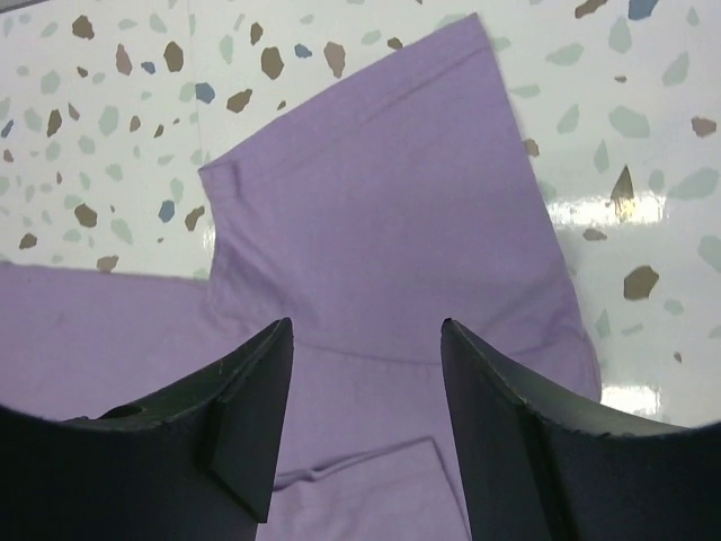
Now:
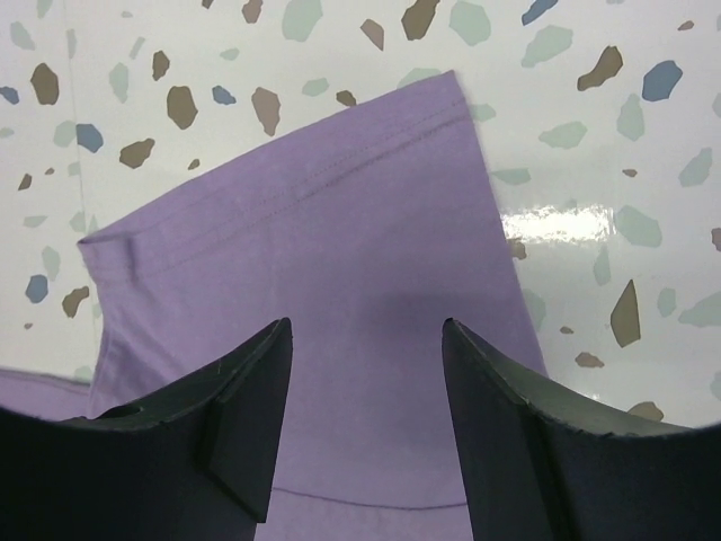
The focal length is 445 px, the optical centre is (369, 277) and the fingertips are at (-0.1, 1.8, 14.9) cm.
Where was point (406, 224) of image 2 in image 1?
[443, 135]
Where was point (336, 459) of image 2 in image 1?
[393, 326]
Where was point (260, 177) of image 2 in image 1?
[331, 109]
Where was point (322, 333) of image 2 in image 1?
[381, 227]
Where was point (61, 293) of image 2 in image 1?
[184, 213]
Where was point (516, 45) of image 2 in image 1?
out of view
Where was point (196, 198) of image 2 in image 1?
[283, 130]
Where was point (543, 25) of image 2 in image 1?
out of view
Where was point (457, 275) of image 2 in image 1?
[484, 174]
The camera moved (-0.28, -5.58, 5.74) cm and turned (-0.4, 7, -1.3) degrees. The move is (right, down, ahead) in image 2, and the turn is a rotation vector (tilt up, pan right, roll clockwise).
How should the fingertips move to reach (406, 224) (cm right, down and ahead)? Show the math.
Match in image 1: (443, 135)
Lens distortion: small
Without the rotation = (443, 135) rotated by (0.4, -7, 1.3) degrees = (391, 135)
Parallax in y = 135 - 224 = -89 px
Pixels from centre = 135 - 277 = -142 px
Depth = (focal length * move down - pixels from centre * move ahead) / parallax = (445 * (-5.58) - (-142) * 5.74) / (-89) = (-2483.1 - (-815.08)) / (-89) = -1668.02 / (-89) = 18.7 cm
Right of the camera = (x - centre x) * depth / focal length = (406 - 369) * 18.7 / 445 = 1.6 cm
Down from the camera = (y - centre y) * depth / focal length = (224 - 277) * 18.7 / 445 = -2.2 cm
From the fingertips = (right, down, depth) - fingertips = (1.6, -2.2, 18.7) - (-0.1, 1.8, 14.9) = (1.7, -4.0, 3.8) cm
Between the fingers? no
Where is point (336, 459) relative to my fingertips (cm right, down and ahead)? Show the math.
Match in image 1: (393, 326)
Lens distortion: small
Without the rotation = (393, 326) rotated by (0.4, -7, 1.3) degrees = (337, 323)
Parallax in y = 323 - 459 = -136 px
Pixels from centre = 323 - 277 = 46 px
Depth = (focal length * move down - pixels from centre * move ahead) / parallax = (445 * (-5.58) - 46 * 5.74) / (-136) = (-2483.1 - 264.04) / (-136) = -2747.14 / (-136) = 20.2 cm
Right of the camera = (x - centre x) * depth / focal length = (336 - 369) * 20.2 / 445 = -1.5 cm
Down from the camera = (y - centre y) * depth / focal length = (459 - 277) * 20.2 / 445 = 8.3 cm
From the fingertips = (right, down, depth) - fingertips = (-1.5, 8.3, 20.2) - (-0.1, 1.8, 14.9) = (-1.4, 6.5, 5.3) cm
Between the fingers? no
